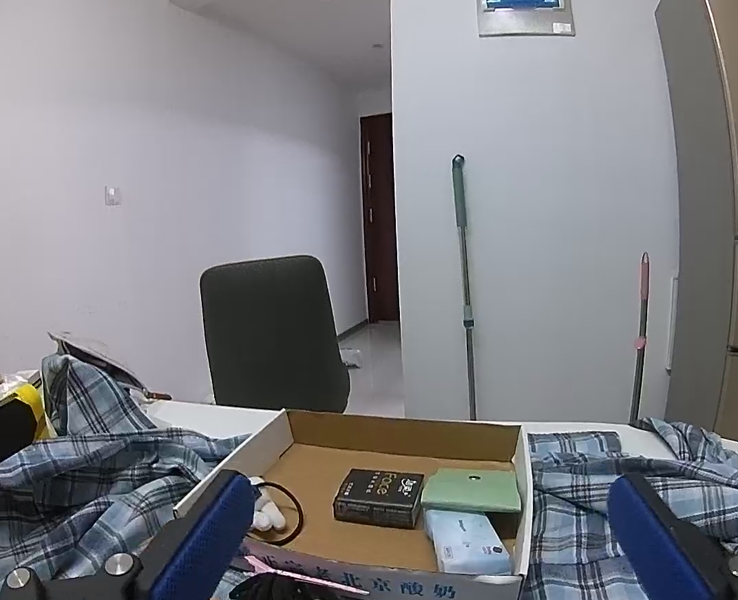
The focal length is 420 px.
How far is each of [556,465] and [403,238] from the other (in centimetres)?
116.7

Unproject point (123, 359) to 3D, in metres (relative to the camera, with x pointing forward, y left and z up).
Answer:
(1.740, 1.165, -0.240)

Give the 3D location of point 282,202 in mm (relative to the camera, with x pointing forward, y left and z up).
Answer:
(3037, 645, 725)

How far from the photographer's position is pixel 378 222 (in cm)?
425.1

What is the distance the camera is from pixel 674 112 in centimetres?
99.3

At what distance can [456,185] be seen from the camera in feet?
4.38

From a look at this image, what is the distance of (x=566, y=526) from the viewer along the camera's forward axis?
0.26m

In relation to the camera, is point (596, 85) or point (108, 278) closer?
point (596, 85)

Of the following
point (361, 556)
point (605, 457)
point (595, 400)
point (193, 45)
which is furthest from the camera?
point (193, 45)

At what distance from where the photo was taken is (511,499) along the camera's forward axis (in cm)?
26.0

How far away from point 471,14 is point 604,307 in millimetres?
1125

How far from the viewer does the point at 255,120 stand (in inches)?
104.47

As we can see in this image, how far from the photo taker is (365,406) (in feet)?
8.03

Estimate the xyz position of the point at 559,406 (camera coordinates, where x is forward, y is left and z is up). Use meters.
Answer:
(1.316, -0.651, -0.357)

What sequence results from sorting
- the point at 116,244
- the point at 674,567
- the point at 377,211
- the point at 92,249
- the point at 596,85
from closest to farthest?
the point at 674,567 < the point at 596,85 < the point at 92,249 < the point at 116,244 < the point at 377,211

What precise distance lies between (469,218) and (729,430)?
1007 millimetres

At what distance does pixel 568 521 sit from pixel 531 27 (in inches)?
58.01

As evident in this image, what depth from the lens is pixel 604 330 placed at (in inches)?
48.29

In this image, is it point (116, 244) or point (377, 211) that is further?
point (377, 211)

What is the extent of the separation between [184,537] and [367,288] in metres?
4.37

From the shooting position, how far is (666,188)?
3.530 feet

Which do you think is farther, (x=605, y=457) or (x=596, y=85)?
(x=596, y=85)

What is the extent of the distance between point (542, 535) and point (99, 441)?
0.40 metres
